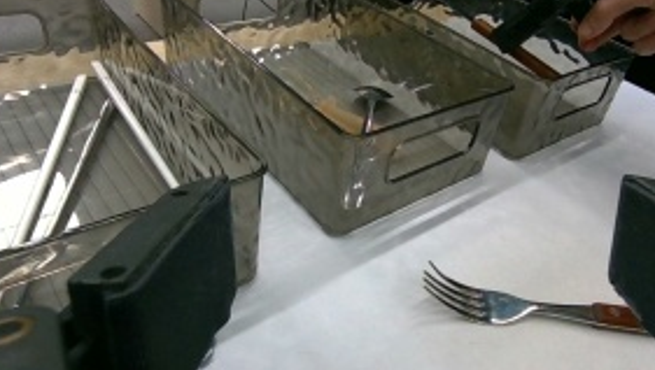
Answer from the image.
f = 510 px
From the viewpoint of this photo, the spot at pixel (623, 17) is 35.4 centimetres away.
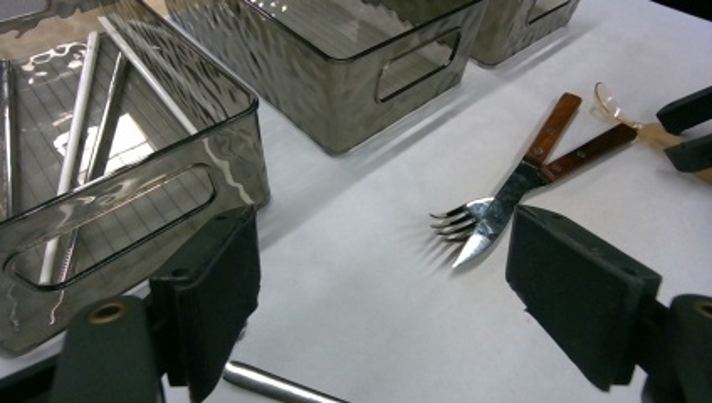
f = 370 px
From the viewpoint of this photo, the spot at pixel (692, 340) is 5.6 centimetres away.
